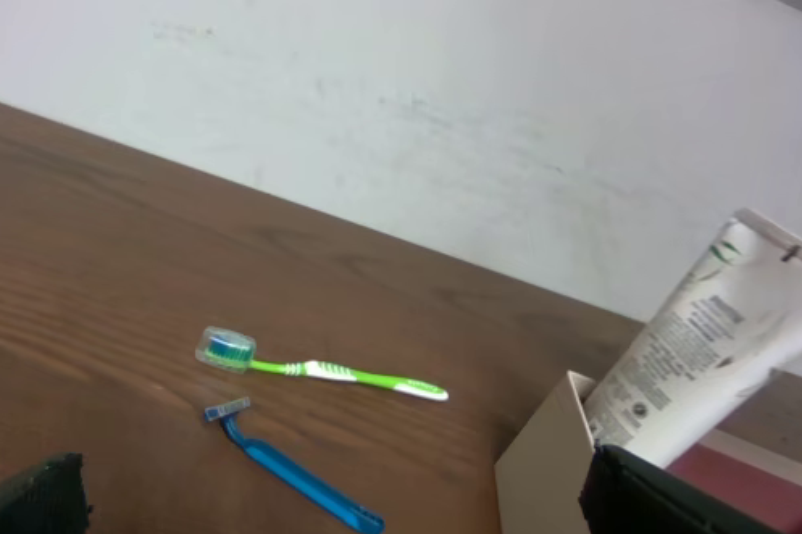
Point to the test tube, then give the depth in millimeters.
I can't find the test tube in this picture.
Give a pixel on the tube, and its distance along the optical axis in millimeters.
705,350, 239 mm
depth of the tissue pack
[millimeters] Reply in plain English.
I'd need a view that shows the tissue pack, and this one doesn't.
